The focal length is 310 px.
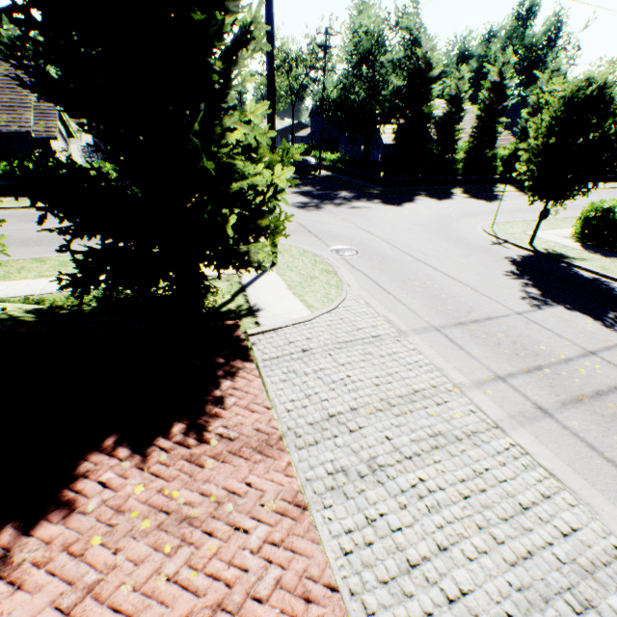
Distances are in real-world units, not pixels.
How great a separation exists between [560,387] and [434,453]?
3.32 metres

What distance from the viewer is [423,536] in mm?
3539

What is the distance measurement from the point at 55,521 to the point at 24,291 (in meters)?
7.51

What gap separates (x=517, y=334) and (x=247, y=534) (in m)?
7.16

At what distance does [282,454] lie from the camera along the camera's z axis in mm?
4414

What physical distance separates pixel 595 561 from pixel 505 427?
179 centimetres

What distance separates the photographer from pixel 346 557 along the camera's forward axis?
3369 millimetres

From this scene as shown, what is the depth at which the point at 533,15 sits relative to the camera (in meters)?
60.1

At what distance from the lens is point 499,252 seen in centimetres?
1284

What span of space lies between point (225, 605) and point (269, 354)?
13.0 ft

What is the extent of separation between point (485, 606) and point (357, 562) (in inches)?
49.5

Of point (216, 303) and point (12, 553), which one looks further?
point (216, 303)

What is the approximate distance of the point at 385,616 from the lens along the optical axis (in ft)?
9.72

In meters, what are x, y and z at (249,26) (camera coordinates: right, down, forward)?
(-1.02, -4.84, 5.30)

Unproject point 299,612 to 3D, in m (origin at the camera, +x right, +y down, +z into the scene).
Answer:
(-0.09, 2.88, 2.92)

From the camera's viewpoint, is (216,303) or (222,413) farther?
(216,303)

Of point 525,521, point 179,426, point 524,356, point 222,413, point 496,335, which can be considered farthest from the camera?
point 496,335

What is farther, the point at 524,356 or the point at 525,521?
the point at 524,356

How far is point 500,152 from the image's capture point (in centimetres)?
3052

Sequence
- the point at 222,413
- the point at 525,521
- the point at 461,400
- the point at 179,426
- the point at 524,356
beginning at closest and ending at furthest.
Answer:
the point at 525,521, the point at 179,426, the point at 222,413, the point at 461,400, the point at 524,356

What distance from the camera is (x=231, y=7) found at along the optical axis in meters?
5.49

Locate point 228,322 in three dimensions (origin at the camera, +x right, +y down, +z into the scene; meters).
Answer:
(-1.84, 0.32, 7.13)

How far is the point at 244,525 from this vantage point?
3.50 metres
